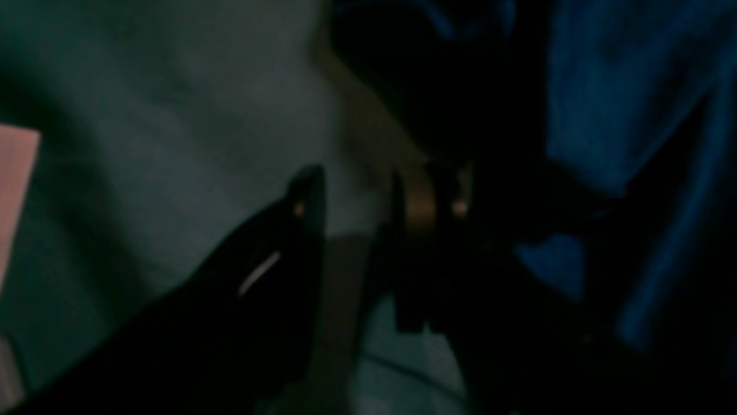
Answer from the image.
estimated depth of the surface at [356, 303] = 124 millimeters
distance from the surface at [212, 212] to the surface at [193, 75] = 49 millimeters
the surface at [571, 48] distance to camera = 116 millimeters
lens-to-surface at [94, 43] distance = 140 millimeters
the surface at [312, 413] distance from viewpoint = 117 millimeters
